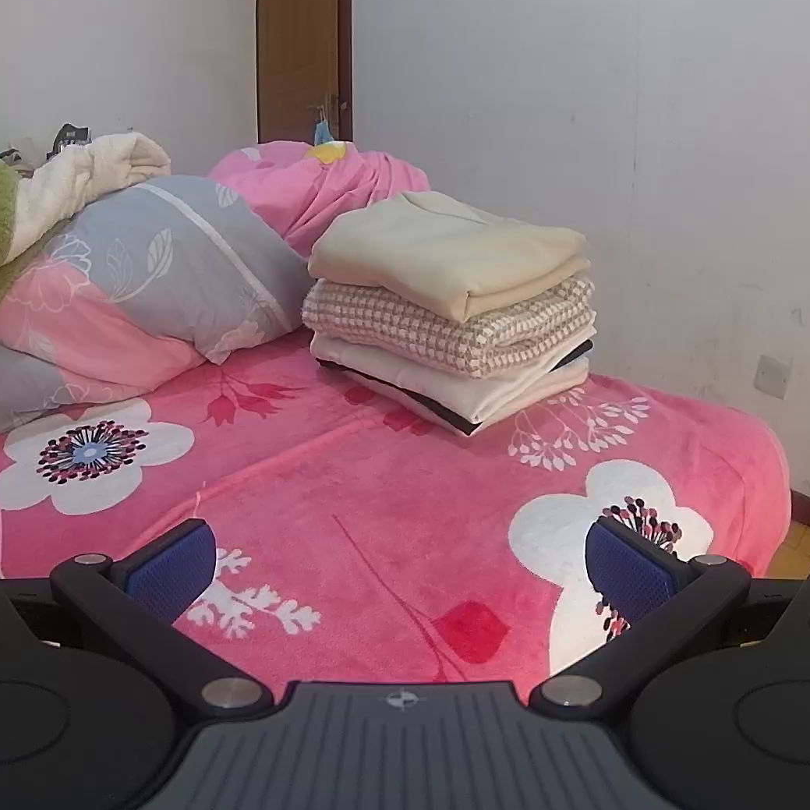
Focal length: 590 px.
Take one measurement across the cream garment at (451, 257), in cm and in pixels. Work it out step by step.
True span ≈ 25.7 cm
Edges: (331, 224), (553, 286)
Span in pixels = √((553 - 331)² + (286 - 224)²) = 230 px
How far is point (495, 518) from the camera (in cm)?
49.0
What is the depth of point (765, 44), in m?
0.931
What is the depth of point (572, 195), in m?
1.475
